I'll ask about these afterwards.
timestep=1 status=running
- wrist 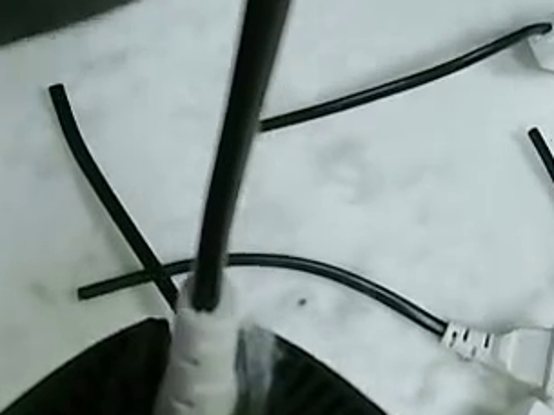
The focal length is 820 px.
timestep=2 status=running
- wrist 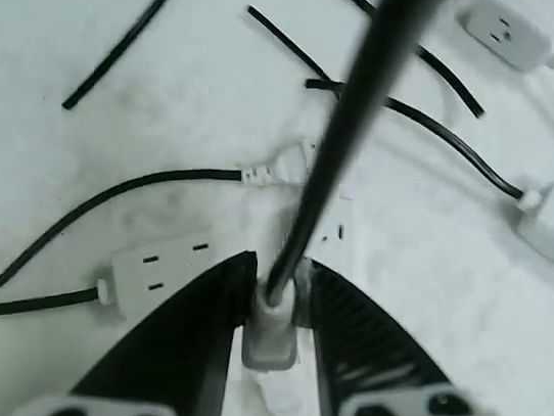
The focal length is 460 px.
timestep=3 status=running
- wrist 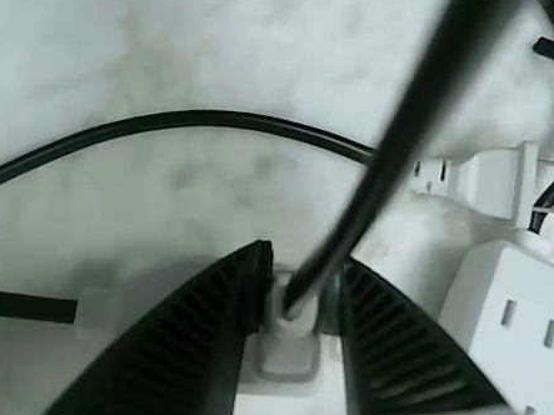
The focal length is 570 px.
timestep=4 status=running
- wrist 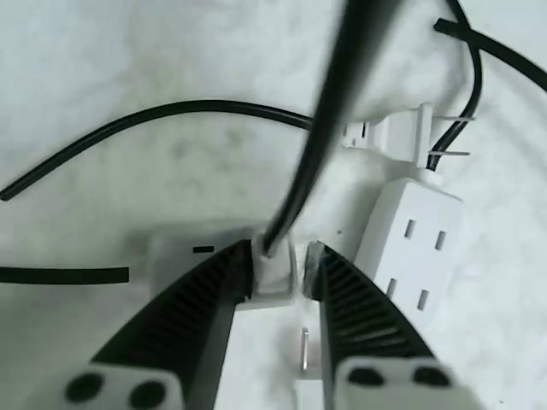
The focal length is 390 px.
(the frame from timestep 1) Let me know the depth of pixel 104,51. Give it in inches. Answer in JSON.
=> {"answer_in": 12.4}
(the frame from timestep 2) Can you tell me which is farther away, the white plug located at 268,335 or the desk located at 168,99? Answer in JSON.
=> {"answer": "desk"}
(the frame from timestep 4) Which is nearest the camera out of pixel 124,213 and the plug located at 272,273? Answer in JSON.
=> {"answer": "plug located at 272,273"}
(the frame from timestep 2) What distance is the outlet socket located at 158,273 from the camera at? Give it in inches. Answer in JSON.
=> {"answer_in": 8.7}
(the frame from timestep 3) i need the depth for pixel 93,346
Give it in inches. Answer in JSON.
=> {"answer_in": 5.6}
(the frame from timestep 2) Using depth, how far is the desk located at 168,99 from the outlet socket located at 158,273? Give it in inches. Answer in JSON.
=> {"answer_in": 3.8}
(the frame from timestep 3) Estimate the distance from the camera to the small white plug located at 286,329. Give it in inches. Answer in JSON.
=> {"answer_in": 4.8}
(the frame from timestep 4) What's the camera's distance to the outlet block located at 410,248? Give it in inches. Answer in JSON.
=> {"answer_in": 5.5}
